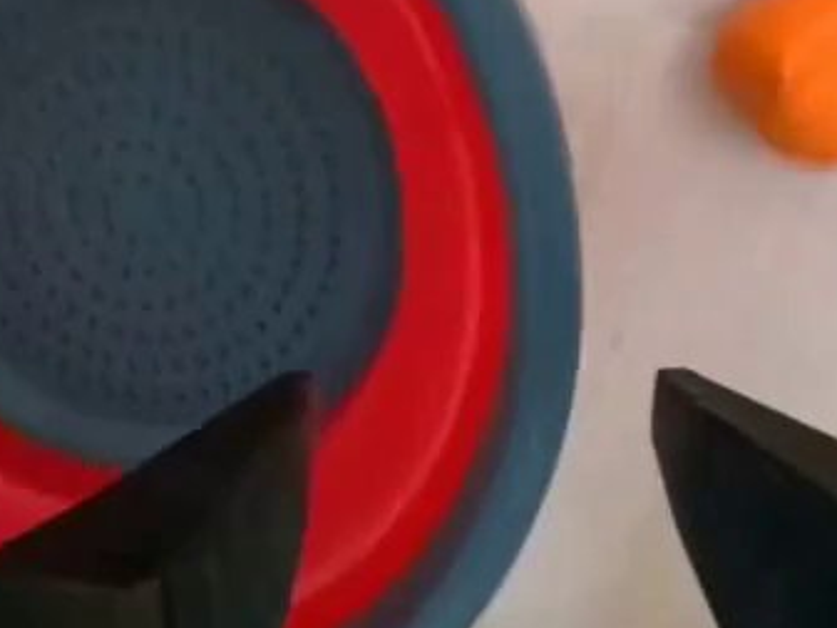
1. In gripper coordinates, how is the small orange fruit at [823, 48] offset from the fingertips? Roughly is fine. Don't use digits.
Sixty-six millimetres to the right, forty-two millimetres up and fifty-five millimetres forward
